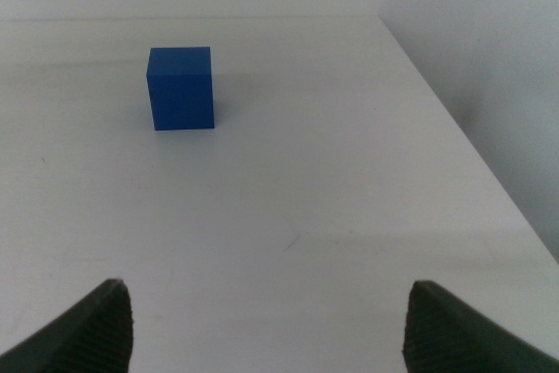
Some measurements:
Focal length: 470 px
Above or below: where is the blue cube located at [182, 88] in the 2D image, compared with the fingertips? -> above
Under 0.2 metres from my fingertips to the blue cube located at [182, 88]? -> no
